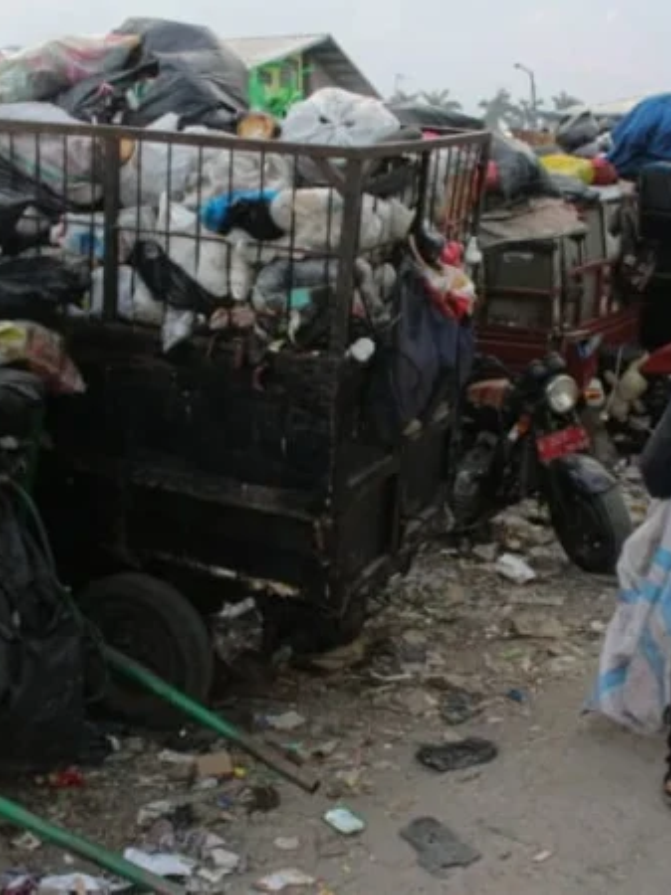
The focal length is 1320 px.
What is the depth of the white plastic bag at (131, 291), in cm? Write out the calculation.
Edge pixels: (88, 309), (165, 309)
True span ≈ 26.0 cm
Span in the image = 165 - 88 = 77 px
Depth = focal length * true span / span in the image = 1320 * 26.0 / 77 = 445.7 cm
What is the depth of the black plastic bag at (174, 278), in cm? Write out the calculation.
Edge pixels: (133, 246), (209, 315)
True span ≈ 33.4 cm
Span in the image = sqrt((209 - 133)^2 + (315 - 246)^2) = 103 px
Depth = focal length * true span / span in the image = 1320 * 33.4 / 103 = 428.0 cm
